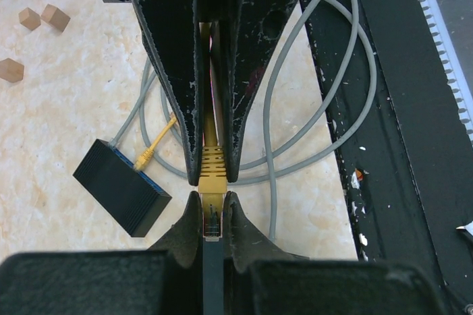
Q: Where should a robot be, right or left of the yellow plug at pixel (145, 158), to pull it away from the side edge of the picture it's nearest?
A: Right
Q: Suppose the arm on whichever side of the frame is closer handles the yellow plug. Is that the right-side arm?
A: No
